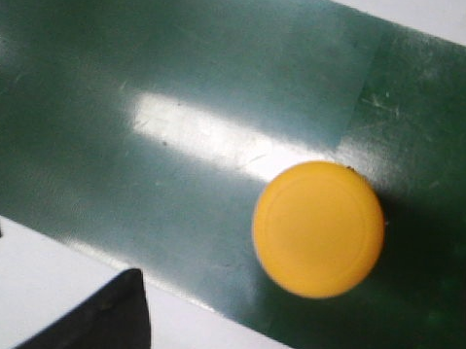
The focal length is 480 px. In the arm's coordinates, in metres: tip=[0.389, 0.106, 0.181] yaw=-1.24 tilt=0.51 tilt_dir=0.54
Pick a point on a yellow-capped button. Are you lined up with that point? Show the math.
Yellow-capped button: pixel (318, 220)
Where the gripper would land: (322, 290)
Error right in the picture: about 0.000 m
Error up in the picture: about 0.020 m
Picture right, in the arm's axes = (cos(yaw), sin(yaw)) = (cos(-1.24), sin(-1.24)) = (0.325, -0.946)
Picture up, in the arm's axes = (-sin(yaw), cos(yaw)) = (0.946, 0.325)
Move = error right * picture right + error up * picture up = 0.000 * (0.325, -0.946) + 0.020 * (0.946, 0.325) = (0.019, 0.007) m
Target = tip + move = (0.389, 0.106) + (0.019, 0.007) = (0.408, 0.113) m
Length of the move = sqrt(0.019^2 + 0.007^2) = 0.02025 m
Lined up (within 0.02 m)? 0.02025 >= 0.02, so no
